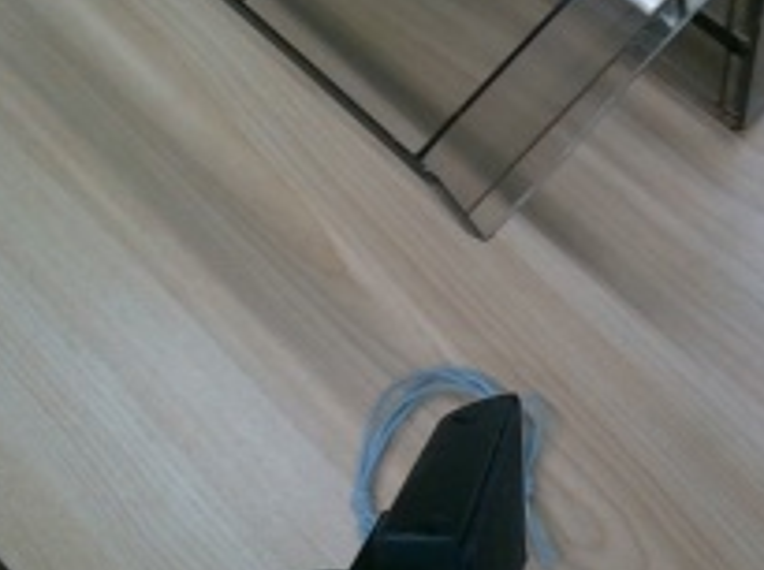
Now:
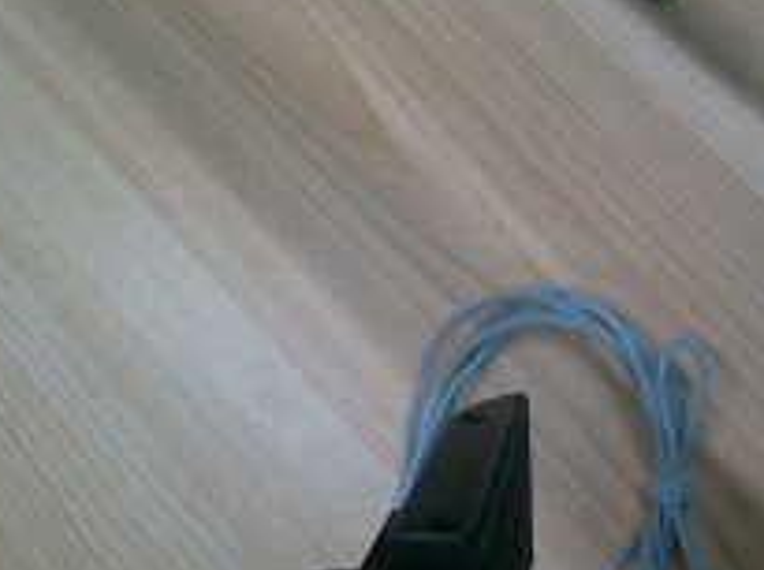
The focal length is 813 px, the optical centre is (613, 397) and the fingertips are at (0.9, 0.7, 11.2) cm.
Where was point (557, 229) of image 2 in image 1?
[456, 332]
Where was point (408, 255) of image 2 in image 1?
[362, 348]
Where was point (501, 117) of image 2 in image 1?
[421, 264]
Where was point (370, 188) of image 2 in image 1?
[339, 307]
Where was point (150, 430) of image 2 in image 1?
[191, 462]
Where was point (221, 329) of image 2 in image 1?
[238, 395]
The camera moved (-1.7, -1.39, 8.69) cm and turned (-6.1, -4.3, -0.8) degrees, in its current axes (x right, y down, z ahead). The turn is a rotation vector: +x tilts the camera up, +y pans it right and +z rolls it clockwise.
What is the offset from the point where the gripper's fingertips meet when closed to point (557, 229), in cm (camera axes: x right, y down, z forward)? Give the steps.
In image 1: (456, 332)
Lens distortion: small
With the camera's turn undone = (456, 332) rotated by (6.1, 4.3, 0.8) degrees = (518, 243)
Parallax in x = 518 - 557 = -39 px
Pixels from centre = 518 - 613 = -95 px
Depth = (focal length · move right - pixels from centre · move ahead) / parallax = (813 · (-1.7) - (-95) · 8.69) / (-39) = (-1382.1 - (-825.55)) / (-39) = -556.55 / (-39) = 14.3 cm
Right of the camera = (x - centre x) · depth / focal length = (557 - 613) · 14.3 / 813 = -1.0 cm
Down from the camera = (y - centre y) · depth / focal length = (229 - 397) · 14.3 / 813 = -3.0 cm
From the fingertips = (right, down, depth) - fingertips = (-1.0, -3.0, 14.3) - (0.9, 0.7, 11.2) = (-1.9, -3.7, 3.1) cm
If I closed now, would that point be between the fingertips? no
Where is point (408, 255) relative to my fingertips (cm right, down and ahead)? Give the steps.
In image 1: (362, 348)
Lens distortion: small
With the camera's turn undone = (362, 348) rotated by (6.1, 4.3, 0.8) degrees = (426, 259)
Parallax in x = 426 - 408 = 18 px
Pixels from centre = 426 - 613 = -187 px
Depth = (focal length · move right - pixels from centre · move ahead) / parallax = (813 · (-1.7) - (-187) · 8.69) / 18 = (-1382.1 - (-1625.03)) / 18 = 242.93 / 18 = 13.5 cm
Right of the camera = (x - centre x) · depth / focal length = (408 - 613) · 13.5 / 813 = -3.4 cm
Down from the camera = (y - centre y) · depth / focal length = (255 - 397) · 13.5 / 813 = -2.4 cm
From the fingertips = (right, down, depth) - fingertips = (-3.4, -2.4, 13.5) - (0.9, 0.7, 11.2) = (-4.3, -3.1, 2.3) cm
If I closed now, would that point be between the fingertips? no
